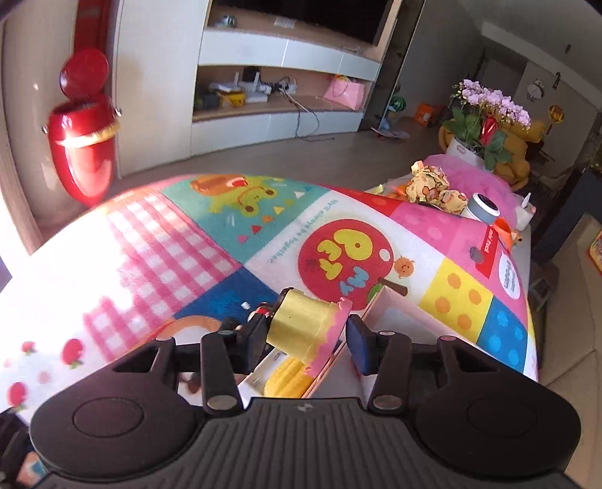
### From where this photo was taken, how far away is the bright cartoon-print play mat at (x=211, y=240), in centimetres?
roughly 34.3 centimetres

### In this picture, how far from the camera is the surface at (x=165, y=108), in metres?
roughly 1.146 metres

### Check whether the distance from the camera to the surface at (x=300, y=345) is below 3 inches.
no

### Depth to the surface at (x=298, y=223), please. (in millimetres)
roughly 380 millimetres

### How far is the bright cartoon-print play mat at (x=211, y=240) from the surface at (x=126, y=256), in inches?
roughly 4.4 inches

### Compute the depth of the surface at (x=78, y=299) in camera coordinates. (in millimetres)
roughly 231 millimetres

